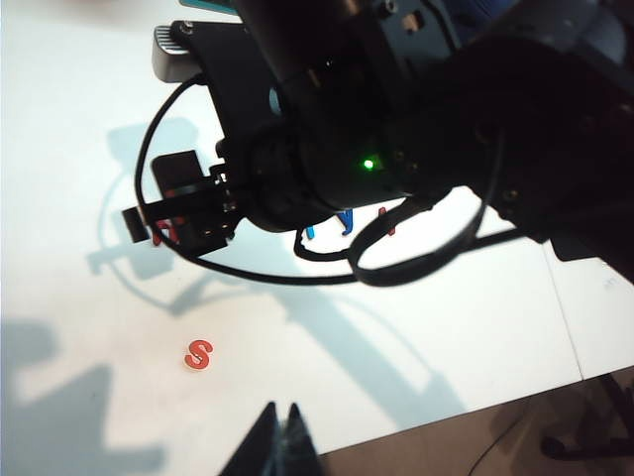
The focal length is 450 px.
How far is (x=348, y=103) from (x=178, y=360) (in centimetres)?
28.7

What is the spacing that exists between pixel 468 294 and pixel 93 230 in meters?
0.41

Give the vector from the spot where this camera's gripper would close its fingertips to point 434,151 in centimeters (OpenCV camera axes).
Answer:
(4.6, -6.8, 5.9)

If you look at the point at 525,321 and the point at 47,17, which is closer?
the point at 47,17

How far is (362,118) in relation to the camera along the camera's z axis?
0.18m

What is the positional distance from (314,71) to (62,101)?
33.0 cm

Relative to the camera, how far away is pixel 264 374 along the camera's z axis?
0.41 meters

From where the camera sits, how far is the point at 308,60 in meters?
0.17

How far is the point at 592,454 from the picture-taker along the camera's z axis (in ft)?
4.73

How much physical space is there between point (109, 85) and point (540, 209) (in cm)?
41.5

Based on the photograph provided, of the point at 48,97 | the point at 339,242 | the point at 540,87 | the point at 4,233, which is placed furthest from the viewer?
the point at 339,242

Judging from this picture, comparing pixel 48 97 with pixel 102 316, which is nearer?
pixel 102 316

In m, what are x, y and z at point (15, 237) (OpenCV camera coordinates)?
(-0.243, -0.001, 0.354)

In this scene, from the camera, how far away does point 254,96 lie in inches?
10.20

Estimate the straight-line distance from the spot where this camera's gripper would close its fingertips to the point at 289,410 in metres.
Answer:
0.33

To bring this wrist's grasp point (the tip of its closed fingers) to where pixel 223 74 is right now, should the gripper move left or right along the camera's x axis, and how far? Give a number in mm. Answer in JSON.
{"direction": "left", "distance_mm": 48}

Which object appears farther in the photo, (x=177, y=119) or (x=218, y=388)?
(x=177, y=119)

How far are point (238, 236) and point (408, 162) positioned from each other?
0.977ft

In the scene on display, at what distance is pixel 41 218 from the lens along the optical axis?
36.6 cm

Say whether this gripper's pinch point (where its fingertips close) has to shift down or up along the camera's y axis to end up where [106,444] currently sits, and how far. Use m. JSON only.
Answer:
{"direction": "down", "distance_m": 0.116}

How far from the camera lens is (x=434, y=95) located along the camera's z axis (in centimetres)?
14.7

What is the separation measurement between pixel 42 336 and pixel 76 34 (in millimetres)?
282

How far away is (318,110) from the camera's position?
0.600ft

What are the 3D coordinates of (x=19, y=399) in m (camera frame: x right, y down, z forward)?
(-0.220, 0.115, 0.324)

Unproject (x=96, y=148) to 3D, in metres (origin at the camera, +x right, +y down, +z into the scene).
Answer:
(-0.204, -0.081, 0.404)

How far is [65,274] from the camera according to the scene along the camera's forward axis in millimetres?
362

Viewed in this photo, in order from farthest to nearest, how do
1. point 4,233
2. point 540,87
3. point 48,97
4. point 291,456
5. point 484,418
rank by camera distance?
point 484,418 → point 48,97 → point 4,233 → point 540,87 → point 291,456
